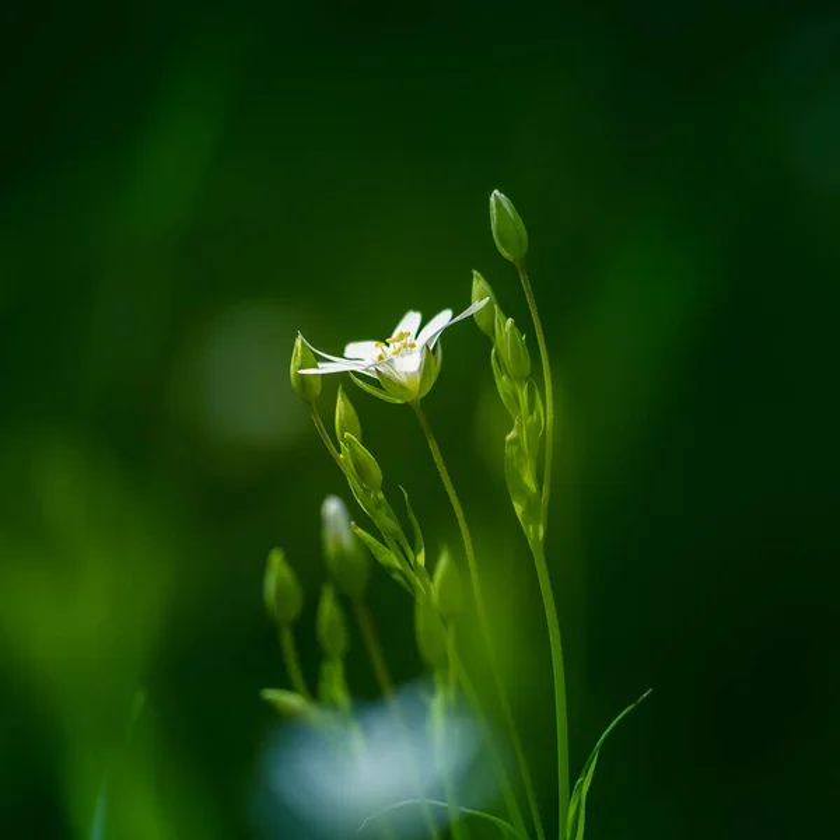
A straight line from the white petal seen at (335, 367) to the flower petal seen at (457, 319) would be 1.8 cm long.
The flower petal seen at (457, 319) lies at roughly 16.3 cm from the camera.
